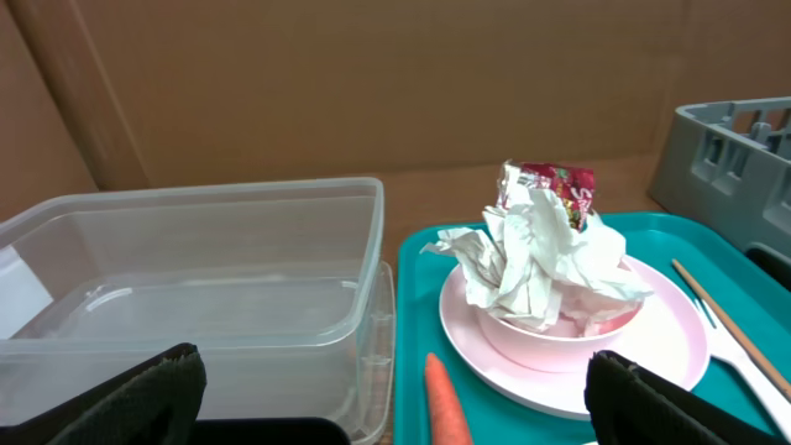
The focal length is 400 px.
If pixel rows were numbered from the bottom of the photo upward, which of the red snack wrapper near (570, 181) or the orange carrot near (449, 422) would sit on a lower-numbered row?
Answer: The orange carrot.
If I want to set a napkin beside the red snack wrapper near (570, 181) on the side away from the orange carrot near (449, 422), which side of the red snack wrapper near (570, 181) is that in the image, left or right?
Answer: Right.
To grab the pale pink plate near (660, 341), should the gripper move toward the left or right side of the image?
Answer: Right.
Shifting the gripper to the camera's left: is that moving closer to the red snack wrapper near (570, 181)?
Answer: No.
